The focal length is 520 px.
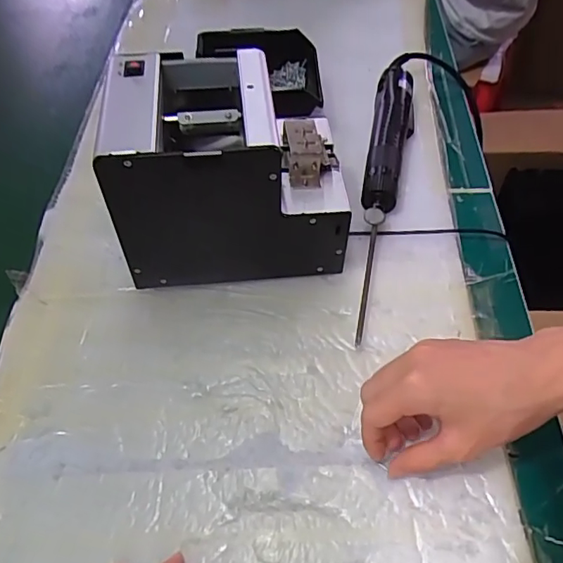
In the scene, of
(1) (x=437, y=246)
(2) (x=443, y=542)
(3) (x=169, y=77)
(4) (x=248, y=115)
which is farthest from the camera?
(1) (x=437, y=246)

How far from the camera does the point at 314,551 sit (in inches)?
12.75

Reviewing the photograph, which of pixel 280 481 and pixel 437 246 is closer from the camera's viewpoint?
pixel 280 481

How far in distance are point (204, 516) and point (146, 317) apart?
173 millimetres

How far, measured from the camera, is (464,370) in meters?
0.31

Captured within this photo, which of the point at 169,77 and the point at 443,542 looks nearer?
the point at 443,542

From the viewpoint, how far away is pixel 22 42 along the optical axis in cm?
72.5

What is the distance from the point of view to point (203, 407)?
0.39 meters

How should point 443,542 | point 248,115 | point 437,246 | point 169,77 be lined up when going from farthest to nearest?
point 437,246 > point 169,77 > point 248,115 > point 443,542

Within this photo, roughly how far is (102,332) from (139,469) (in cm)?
12.6

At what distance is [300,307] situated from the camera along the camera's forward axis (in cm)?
44.4

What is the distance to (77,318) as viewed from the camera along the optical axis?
0.44 meters

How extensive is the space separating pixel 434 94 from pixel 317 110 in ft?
0.58

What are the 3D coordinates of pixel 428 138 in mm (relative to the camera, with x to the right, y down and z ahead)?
(162, -158, 584)

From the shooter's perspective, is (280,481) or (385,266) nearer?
(280,481)

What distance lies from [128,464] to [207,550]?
0.08 metres

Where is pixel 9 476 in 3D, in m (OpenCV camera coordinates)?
(-0.190, 0.136, 0.360)

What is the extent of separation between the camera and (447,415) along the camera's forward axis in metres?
0.30

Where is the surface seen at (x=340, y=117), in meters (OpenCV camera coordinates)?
(0.069, -0.191, 0.619)

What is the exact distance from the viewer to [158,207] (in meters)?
0.38

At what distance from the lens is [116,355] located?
0.42m

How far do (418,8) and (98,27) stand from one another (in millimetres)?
467

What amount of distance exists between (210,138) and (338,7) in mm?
418
